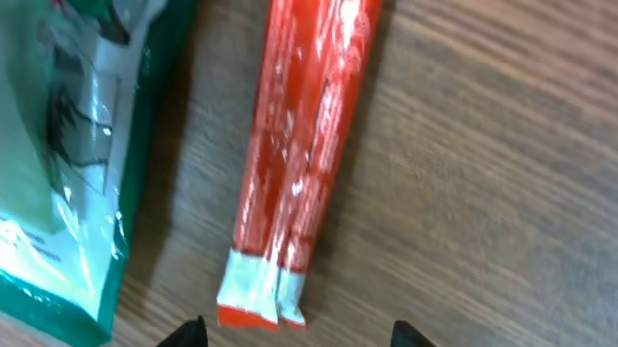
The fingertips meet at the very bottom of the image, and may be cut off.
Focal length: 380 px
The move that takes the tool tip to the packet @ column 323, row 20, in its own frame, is 0.006 m to the right, 0.072 m up and 0.035 m forward.
